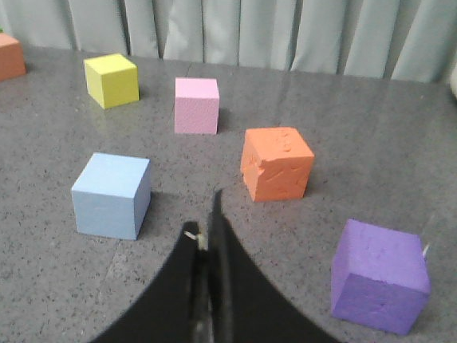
With 30 cm more along my pointing direction, would I still be short of the purple cube at <380, 277>?
[A] Yes
[B] No
B
Exercise: find the lateral displacement from the fingertips to the purple cube at <380, 277>.
[A] 13.1 cm to the left
[B] 13.1 cm to the right
B
Up or down from the gripper's aim in the wrist cam: how far to the purple cube at <380, 277>?
[A] 12.7 cm down
[B] 12.7 cm up
A
